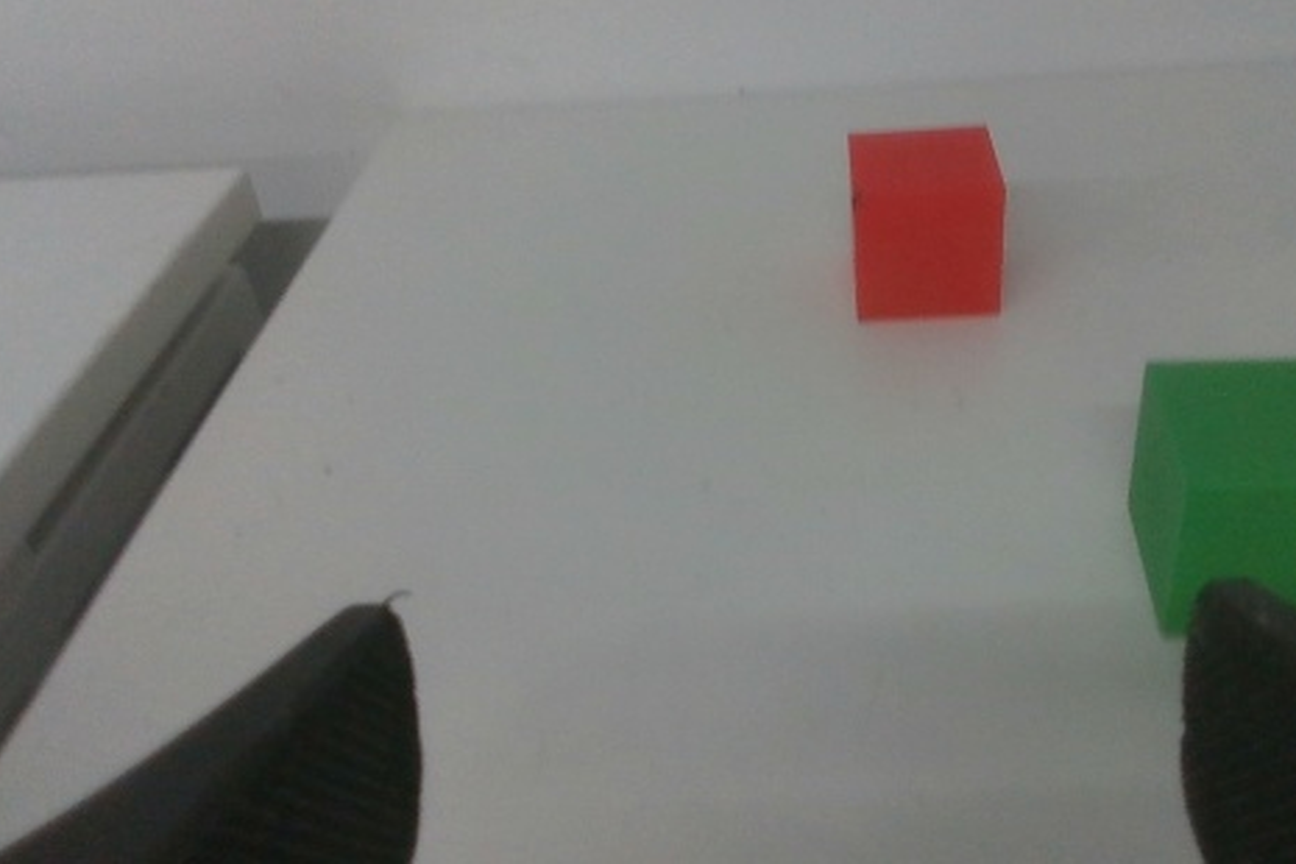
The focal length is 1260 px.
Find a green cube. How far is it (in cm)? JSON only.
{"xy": [1272, 489], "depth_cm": 28.6}
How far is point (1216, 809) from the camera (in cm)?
11.1
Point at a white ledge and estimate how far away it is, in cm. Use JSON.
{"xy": [6, 391], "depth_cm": 45.0}
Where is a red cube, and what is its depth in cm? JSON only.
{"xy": [926, 216], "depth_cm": 41.8}
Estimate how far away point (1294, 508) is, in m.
0.288
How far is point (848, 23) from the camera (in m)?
0.607
